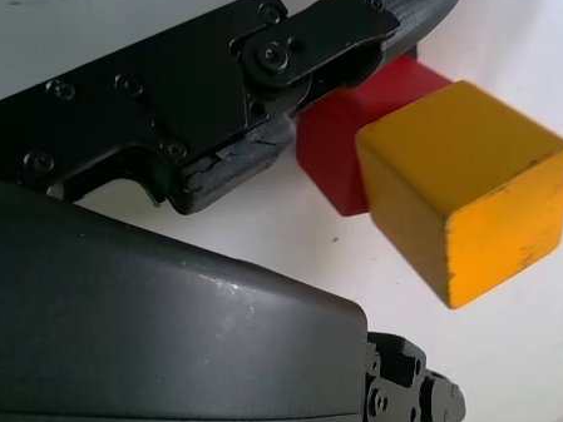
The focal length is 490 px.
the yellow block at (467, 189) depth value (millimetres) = 128
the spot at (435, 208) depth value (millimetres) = 128
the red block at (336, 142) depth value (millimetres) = 175
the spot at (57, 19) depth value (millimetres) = 154
